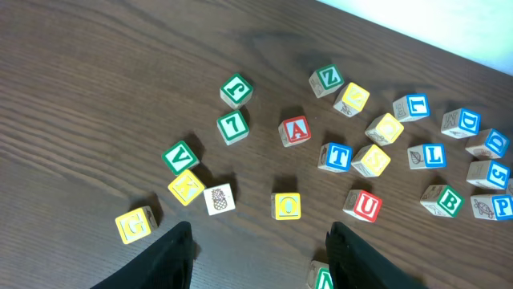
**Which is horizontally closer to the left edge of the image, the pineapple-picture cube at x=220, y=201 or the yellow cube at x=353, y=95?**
the pineapple-picture cube

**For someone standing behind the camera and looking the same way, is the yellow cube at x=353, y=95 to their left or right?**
right

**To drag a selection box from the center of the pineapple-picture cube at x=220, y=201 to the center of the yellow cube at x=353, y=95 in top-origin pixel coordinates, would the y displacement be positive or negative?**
negative

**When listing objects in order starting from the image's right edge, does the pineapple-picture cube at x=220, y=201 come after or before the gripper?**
after

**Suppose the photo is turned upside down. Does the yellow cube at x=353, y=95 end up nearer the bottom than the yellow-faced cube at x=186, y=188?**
yes

